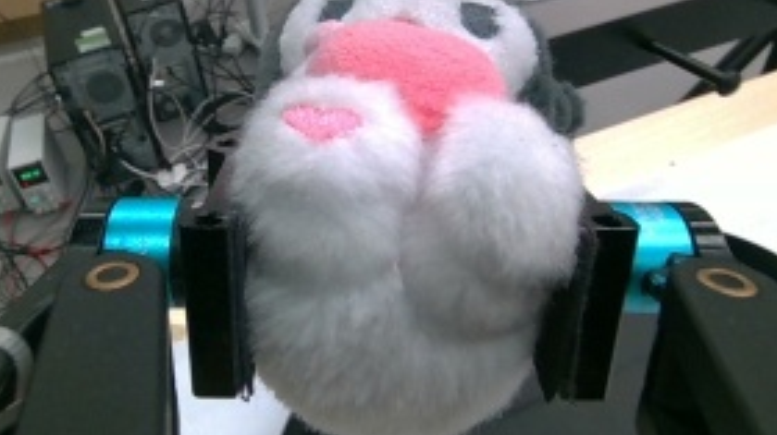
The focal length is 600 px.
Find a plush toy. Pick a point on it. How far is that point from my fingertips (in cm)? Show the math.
Where the fingertips would meet: at (373, 186), depth ~ 11.4 cm
Plush toy: at (409, 200), depth ~ 7.3 cm
Forward = object depth - fingertip depth = 7.3 - 11.4 = -4.1 cm
Right of the fingertips ~ 0.1 cm
Down from the fingertips ~ -0.1 cm
Total distance = sqrt(forward**2 + right**2 + down**2) = sqrt((-4.1)**2 + 0.1**2 + (-0.1)**2) = 4.1 cm
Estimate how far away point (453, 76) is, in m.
0.082
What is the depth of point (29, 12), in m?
2.145
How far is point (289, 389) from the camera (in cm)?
7.8
